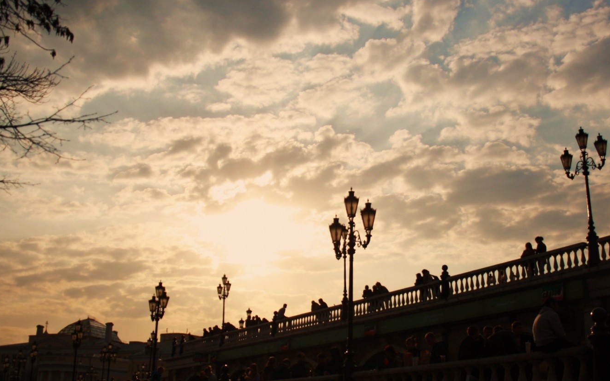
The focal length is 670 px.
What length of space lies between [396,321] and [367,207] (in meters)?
7.53

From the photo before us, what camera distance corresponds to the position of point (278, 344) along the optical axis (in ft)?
113

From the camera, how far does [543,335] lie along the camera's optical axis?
9.99m

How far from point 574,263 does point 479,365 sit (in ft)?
34.0

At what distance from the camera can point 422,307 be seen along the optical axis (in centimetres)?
2459

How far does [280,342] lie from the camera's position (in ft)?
112

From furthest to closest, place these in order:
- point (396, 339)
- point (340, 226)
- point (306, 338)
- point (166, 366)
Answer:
1. point (166, 366)
2. point (306, 338)
3. point (396, 339)
4. point (340, 226)

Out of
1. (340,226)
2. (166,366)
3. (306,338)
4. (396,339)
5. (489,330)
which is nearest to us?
(489,330)

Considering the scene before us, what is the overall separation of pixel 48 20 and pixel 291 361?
87.0 feet

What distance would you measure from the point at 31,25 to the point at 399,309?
19.4 meters

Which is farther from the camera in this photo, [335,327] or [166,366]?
[166,366]

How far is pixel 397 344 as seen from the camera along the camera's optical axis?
26322mm

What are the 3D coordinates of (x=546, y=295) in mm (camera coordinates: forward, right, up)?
(19926, 7247, -3154)

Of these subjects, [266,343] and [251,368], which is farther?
[266,343]

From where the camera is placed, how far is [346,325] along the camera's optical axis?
2970 centimetres

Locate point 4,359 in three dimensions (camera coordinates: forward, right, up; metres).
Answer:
(66.43, -29.18, -16.38)

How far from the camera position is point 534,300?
2034 cm

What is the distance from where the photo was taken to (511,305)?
2108 centimetres

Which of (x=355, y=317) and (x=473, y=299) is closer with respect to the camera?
(x=473, y=299)

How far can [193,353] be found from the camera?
148 feet

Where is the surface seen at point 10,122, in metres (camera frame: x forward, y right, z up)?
(10.15, -4.37, 1.01)

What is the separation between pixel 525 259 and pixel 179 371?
110ft

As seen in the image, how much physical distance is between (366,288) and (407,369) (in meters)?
17.6
